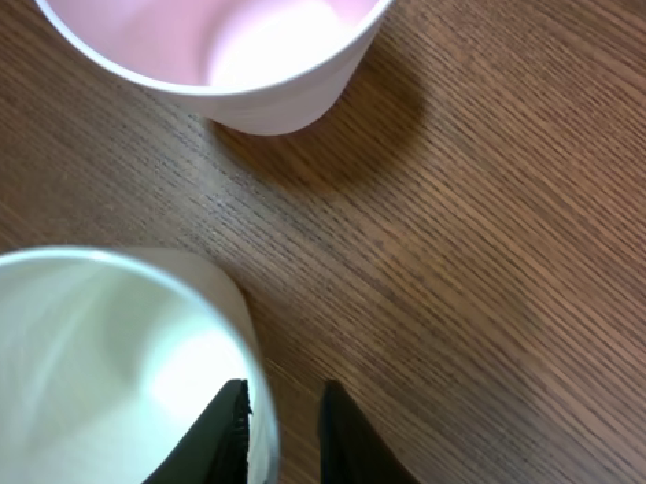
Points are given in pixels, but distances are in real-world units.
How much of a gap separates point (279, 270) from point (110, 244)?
0.065 metres

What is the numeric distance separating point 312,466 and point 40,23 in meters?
0.196

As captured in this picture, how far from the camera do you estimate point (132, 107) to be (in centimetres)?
16.1

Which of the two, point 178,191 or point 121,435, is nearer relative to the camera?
point 121,435

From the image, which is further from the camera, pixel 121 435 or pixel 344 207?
pixel 344 207

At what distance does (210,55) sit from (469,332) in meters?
0.135

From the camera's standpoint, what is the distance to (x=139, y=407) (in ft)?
0.485

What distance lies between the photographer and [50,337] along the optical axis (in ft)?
0.397

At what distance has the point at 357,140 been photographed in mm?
160

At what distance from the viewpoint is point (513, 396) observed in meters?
0.161

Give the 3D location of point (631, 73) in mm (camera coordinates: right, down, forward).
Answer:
(103, -57, 158)

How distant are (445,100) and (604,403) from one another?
0.119 m

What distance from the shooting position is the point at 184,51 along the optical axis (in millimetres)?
150

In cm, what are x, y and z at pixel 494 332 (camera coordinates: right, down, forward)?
(5.9, 3.2, 16.0)

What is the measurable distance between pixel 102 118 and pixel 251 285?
0.278 feet

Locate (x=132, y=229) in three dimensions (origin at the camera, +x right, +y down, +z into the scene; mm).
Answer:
(-72, -5, 162)

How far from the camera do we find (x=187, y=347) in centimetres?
15.9

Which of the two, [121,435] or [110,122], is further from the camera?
[110,122]

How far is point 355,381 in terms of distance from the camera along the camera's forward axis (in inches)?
6.36

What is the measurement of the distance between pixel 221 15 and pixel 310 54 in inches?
1.38

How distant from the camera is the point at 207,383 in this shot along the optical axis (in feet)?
0.520
